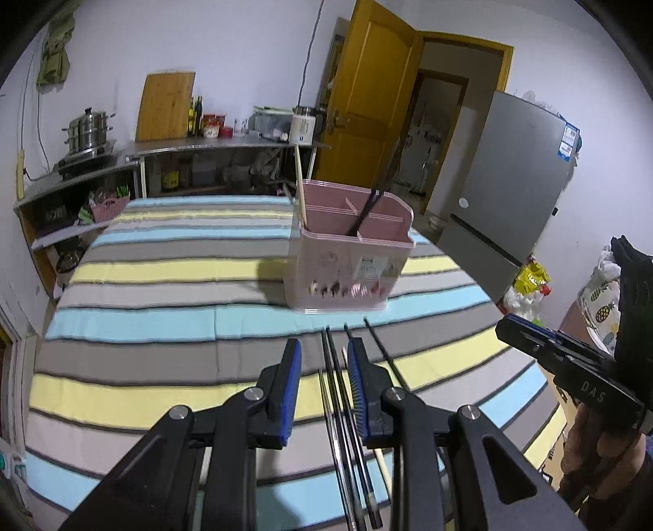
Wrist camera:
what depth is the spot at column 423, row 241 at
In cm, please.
56.5 cm

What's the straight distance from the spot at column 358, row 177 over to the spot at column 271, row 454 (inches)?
79.1 in

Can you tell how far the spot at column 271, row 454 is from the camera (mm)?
176 mm

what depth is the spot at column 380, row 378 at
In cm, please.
8.8 cm

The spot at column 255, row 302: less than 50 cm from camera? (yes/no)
yes

